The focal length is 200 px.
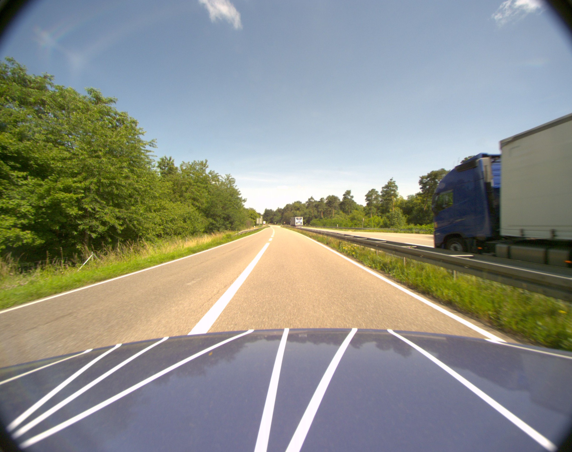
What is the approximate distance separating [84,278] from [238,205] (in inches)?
1462

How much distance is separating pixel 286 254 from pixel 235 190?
33.7 m

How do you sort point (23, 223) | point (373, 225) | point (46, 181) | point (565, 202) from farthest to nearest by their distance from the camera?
point (373, 225) → point (46, 181) → point (23, 223) → point (565, 202)

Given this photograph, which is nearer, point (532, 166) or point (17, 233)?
point (532, 166)

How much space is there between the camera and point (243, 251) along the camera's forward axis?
13.0 meters

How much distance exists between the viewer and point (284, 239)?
2209 centimetres

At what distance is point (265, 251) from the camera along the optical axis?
503 inches

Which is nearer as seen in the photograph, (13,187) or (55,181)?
(13,187)

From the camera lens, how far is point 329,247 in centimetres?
1460

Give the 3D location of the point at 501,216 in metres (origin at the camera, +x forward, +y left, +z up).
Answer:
(6.24, -6.65, 0.36)

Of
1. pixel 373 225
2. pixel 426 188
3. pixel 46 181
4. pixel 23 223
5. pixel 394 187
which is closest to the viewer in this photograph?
pixel 23 223

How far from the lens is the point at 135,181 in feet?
38.2

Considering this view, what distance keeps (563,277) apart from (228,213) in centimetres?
3919

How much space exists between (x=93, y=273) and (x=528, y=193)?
1461 cm

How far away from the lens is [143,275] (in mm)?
7137

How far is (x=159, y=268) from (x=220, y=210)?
32.9 m

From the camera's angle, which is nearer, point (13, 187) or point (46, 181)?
point (13, 187)

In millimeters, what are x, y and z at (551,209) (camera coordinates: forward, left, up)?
(5071, -6677, 461)

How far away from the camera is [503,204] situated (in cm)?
617

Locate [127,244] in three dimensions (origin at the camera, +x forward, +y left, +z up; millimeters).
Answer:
(18175, 14406, -1451)

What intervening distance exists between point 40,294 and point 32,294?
35 centimetres

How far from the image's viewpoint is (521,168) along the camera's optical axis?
5735mm

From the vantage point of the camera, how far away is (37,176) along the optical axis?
8.80 metres
